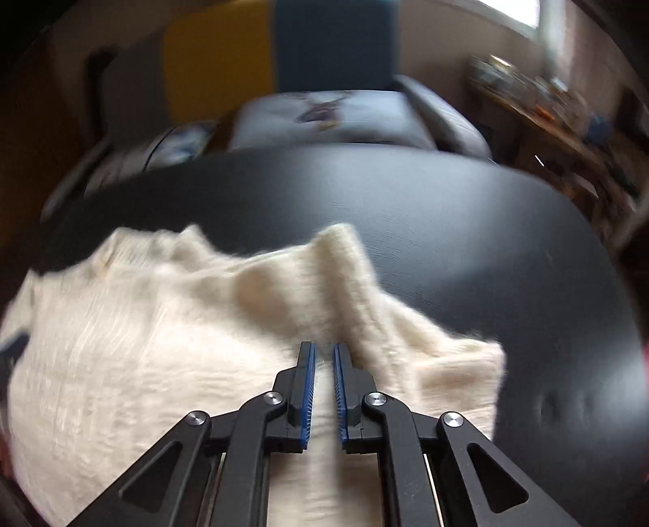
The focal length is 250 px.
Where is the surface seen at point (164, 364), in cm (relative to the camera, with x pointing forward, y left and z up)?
(12.2, 9.6, -4.9)

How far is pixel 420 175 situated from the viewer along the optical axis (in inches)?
9.48

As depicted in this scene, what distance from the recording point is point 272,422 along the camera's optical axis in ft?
0.228

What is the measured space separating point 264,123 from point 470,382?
64.9 cm

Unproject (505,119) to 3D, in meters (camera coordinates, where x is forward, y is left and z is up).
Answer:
(0.700, -0.810, 0.725)

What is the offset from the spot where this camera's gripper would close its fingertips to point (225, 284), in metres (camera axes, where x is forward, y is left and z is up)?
(0.013, 0.060, 0.035)

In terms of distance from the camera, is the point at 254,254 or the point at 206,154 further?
the point at 206,154

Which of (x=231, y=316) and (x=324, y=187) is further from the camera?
(x=324, y=187)

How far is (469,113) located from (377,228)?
1.105 metres

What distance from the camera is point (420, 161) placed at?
0.847 feet

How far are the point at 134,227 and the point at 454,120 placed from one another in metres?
0.579

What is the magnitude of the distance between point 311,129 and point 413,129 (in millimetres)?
244

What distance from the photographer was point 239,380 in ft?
0.384

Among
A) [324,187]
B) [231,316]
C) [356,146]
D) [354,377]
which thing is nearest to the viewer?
[354,377]

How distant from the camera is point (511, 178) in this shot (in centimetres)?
24.6

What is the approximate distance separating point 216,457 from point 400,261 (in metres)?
0.166

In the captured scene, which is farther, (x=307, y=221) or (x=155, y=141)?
(x=155, y=141)

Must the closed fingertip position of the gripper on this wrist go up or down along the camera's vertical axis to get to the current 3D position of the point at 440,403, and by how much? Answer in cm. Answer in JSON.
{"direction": "down", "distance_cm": 2.4}

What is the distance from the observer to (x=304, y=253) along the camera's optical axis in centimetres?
13.6

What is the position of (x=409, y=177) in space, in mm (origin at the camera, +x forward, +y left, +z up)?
(239, -91, 112)

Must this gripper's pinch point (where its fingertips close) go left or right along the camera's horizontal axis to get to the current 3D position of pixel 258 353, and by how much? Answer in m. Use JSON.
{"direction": "left", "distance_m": 0.036}

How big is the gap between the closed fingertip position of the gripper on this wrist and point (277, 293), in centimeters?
4.0

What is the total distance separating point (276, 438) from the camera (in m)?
0.063

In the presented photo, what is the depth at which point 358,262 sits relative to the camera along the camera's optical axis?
0.405ft

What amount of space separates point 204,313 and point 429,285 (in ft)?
0.500

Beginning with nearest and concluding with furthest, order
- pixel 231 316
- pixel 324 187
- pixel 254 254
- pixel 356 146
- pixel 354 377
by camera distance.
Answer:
pixel 354 377 < pixel 231 316 < pixel 254 254 < pixel 324 187 < pixel 356 146

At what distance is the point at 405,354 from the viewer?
4.28 inches
